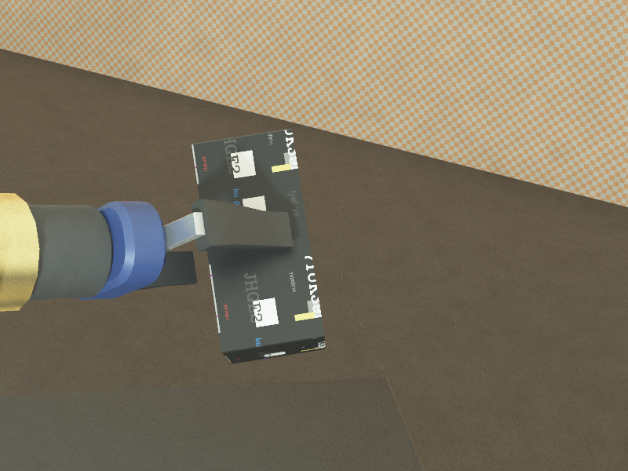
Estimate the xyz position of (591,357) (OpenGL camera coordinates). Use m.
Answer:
(0.543, -0.239, -2.564)

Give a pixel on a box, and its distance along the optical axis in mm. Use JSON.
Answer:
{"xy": [261, 279], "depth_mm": 769}

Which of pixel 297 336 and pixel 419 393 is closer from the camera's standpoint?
pixel 297 336

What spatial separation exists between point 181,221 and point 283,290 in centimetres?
8.7

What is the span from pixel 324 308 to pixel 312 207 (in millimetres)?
477

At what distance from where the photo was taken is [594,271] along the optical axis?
2.89 metres

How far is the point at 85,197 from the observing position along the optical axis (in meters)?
3.08

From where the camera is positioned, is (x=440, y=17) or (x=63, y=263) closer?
(x=63, y=263)

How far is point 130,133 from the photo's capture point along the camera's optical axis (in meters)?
3.44

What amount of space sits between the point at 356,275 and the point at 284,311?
204.5 cm

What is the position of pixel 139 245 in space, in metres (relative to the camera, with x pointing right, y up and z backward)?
(-0.094, -0.005, -0.708)

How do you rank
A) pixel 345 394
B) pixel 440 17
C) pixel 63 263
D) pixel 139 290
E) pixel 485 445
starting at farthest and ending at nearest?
pixel 440 17
pixel 139 290
pixel 485 445
pixel 345 394
pixel 63 263

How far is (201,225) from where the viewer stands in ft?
2.31

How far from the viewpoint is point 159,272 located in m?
0.72

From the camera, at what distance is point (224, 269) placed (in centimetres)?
77.1

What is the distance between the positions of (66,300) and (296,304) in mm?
1943

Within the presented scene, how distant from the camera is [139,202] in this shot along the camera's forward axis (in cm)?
72.7

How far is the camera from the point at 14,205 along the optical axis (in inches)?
26.83
